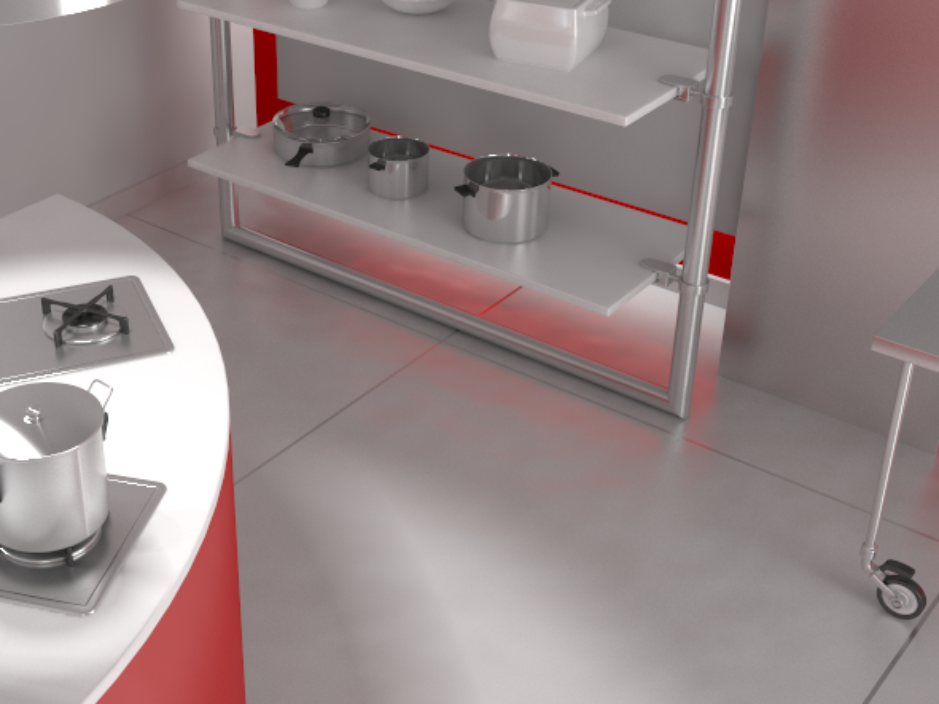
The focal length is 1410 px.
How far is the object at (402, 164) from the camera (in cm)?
412.7
